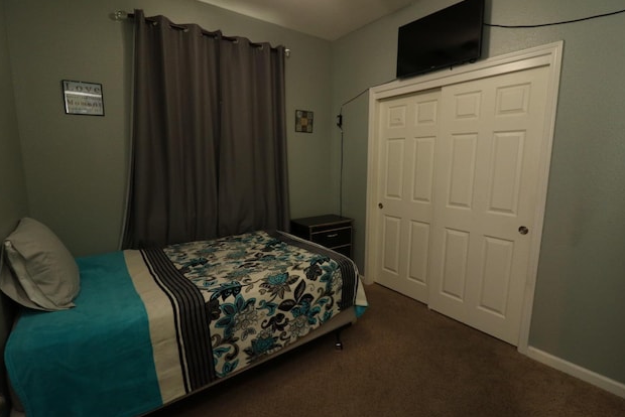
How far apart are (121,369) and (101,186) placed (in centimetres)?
156

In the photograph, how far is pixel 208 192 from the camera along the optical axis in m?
2.67

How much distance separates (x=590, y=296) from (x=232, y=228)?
2.72 m

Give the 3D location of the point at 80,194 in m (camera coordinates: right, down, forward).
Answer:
(-1.78, -0.10, 2.28)

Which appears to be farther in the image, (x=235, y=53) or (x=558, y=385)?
(x=235, y=53)

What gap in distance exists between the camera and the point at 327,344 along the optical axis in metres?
2.23

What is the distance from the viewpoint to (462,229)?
2.43m

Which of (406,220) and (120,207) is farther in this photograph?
(406,220)

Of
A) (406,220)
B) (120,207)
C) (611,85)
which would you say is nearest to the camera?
(611,85)

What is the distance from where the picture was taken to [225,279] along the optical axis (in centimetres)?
179

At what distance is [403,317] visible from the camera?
103 inches

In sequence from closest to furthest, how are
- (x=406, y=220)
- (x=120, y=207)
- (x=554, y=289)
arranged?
(x=554, y=289) → (x=120, y=207) → (x=406, y=220)

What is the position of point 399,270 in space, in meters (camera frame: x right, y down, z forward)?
(0.90, 0.64, 3.04)

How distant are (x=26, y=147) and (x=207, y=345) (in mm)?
1907

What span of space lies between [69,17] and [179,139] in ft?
3.49

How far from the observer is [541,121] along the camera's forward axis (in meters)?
1.91

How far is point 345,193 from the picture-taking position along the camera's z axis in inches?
137

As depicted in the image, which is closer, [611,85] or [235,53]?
[611,85]

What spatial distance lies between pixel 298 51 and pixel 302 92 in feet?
1.36

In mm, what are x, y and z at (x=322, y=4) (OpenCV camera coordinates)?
(86, -1809, 2607)

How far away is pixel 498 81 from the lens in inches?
82.7

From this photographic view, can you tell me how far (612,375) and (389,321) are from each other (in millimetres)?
1381

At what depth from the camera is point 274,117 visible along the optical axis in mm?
3018
